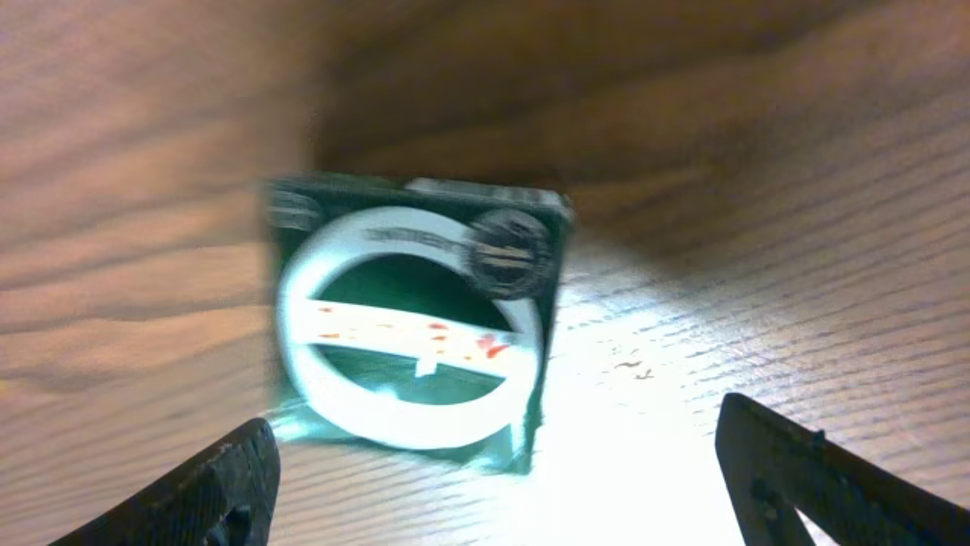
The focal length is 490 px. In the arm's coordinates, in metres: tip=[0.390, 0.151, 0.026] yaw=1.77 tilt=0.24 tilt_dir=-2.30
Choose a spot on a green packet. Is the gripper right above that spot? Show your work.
Green packet: pixel (419, 260)
Spot straight below the gripper: (488, 418)
Gap right in the picture: about -0.014 m
Gap up in the picture: about 0.035 m
Picture right, in the arm's axes = (cos(yaw), sin(yaw)) = (cos(1.77), sin(1.77)) = (-0.198, 0.980)
Picture up, in the arm's axes = (-sin(yaw), cos(yaw)) = (-0.980, -0.198)
Move = gap right * picture right + gap up * picture up = -0.014 * (-0.198, 0.980) + 0.035 * (-0.980, -0.198) = (-0.032, -0.021) m
New position = tip + move = (0.390, 0.151) + (-0.032, -0.021) = (0.358, 0.130) m
Length of the move = sqrt((-0.032)^2 + (-0.021)^2) = 0.038 m
Lined up (within 0.02 m)? 0.038 >= 0.02, so no
